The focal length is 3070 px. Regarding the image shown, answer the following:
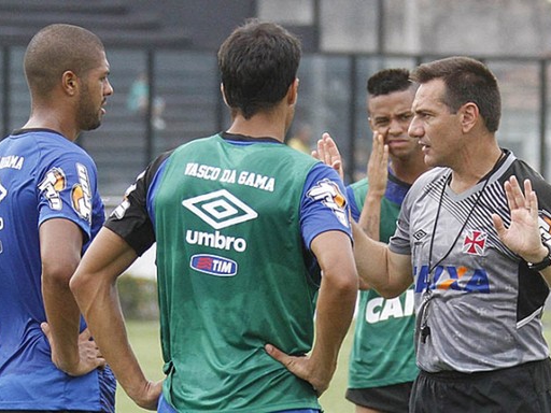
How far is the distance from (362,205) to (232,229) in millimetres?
5316

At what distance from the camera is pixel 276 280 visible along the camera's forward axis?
9.87 m

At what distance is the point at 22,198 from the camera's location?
11.2 m

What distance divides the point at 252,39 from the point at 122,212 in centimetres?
84

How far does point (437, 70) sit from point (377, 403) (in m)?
3.31

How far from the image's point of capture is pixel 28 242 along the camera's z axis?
11.3 metres

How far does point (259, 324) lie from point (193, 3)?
165 feet

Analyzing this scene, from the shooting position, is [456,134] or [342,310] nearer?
[342,310]

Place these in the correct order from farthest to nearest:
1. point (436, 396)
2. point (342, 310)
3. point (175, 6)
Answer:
point (175, 6) > point (436, 396) > point (342, 310)

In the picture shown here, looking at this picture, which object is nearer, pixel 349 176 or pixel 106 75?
pixel 106 75

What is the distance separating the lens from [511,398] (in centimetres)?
1140

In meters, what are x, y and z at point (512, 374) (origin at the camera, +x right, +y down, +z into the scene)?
(0.88, 0.63, 11.41)

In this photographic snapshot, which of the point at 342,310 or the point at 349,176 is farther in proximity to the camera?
the point at 349,176

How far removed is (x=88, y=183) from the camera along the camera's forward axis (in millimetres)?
11341

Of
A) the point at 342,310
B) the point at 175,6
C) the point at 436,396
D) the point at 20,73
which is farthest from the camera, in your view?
the point at 175,6

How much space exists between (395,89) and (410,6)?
205 feet

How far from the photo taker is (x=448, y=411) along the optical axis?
1161cm

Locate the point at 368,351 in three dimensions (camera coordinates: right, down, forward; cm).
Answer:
(45, 71, 1496)

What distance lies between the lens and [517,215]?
1101 cm

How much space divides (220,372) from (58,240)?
3.85ft

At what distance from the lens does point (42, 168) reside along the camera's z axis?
1120 cm

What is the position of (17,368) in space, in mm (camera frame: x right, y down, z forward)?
(-948, 596, 11303)

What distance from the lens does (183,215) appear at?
393 inches
